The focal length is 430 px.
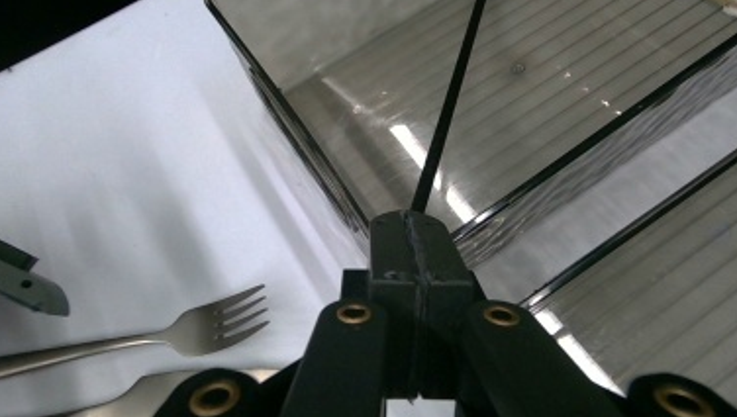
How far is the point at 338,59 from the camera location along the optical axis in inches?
10.24

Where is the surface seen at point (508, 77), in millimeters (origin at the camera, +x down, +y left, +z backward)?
(-73, -78, -238)

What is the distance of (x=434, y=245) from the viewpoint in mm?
86

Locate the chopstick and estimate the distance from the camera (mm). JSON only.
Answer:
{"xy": [449, 96], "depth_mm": 235}

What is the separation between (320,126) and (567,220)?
0.453 feet

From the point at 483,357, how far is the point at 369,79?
0.214 metres

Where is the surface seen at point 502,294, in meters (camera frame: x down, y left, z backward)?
(0.039, -0.060, -0.192)

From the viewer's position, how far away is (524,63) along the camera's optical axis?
24.1 cm

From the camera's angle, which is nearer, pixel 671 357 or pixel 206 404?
pixel 206 404

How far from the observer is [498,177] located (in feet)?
0.702

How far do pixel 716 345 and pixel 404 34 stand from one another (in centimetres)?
21.9

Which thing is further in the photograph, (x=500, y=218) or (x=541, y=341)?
(x=500, y=218)

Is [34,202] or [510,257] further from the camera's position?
[34,202]

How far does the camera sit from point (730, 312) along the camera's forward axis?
17.7 centimetres

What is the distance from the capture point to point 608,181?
207mm

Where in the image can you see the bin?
[338,192]

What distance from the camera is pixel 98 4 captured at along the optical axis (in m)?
0.322

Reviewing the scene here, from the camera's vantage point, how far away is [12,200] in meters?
0.249

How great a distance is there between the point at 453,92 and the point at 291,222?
0.113 m
